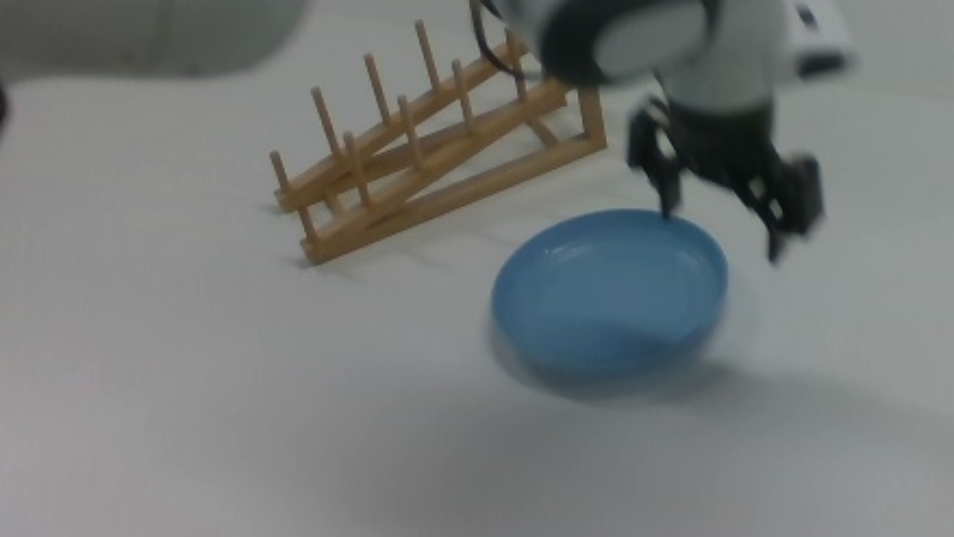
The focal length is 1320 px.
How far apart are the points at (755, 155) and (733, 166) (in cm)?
2.8
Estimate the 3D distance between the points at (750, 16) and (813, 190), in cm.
16.3
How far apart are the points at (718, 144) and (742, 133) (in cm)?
1.7
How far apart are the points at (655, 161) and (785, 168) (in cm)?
11.9
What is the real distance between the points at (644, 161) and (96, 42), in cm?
46.9
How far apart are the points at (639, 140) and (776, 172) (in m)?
0.108
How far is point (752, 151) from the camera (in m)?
0.880
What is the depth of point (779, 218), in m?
0.929
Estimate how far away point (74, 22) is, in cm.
56.3
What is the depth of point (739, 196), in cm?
91.6
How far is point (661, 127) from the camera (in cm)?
93.8
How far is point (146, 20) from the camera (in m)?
0.578
